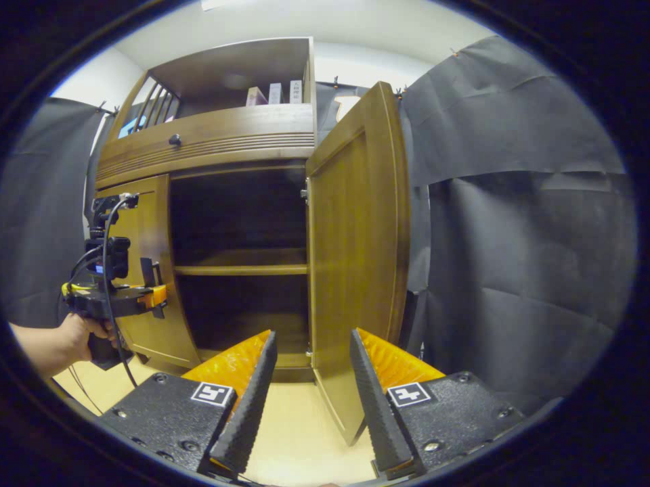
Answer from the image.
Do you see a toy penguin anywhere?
no

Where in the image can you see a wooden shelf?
(240, 269)

